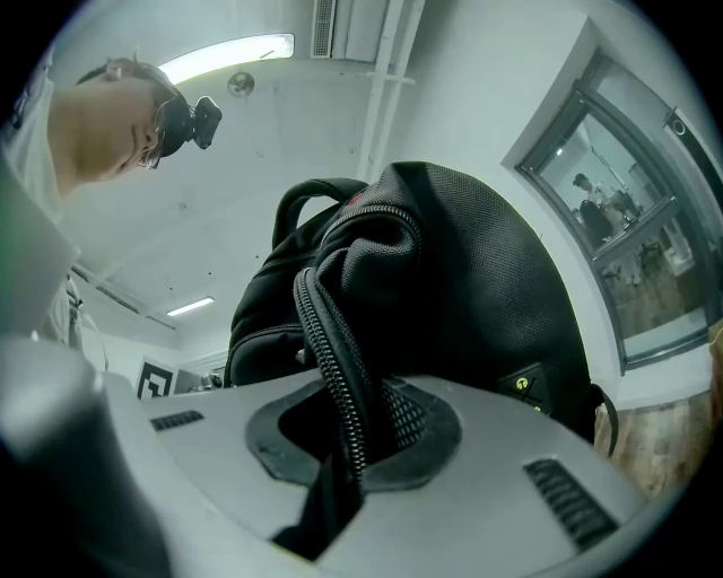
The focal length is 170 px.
range the surface at column 281, row 148 to the surface at column 302, row 173:
0.4 metres
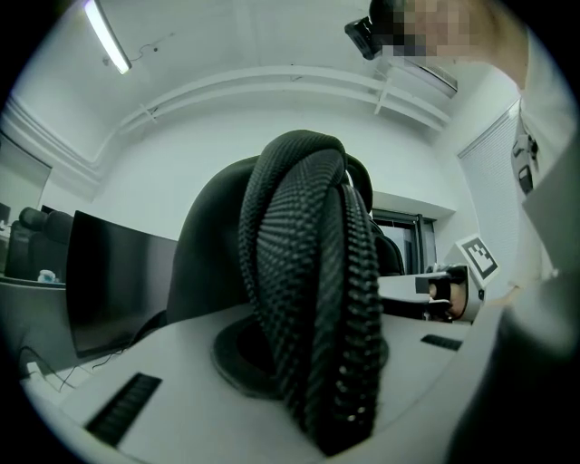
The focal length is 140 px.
range the surface at column 200, row 142 to the surface at column 174, row 152:
0.4 metres
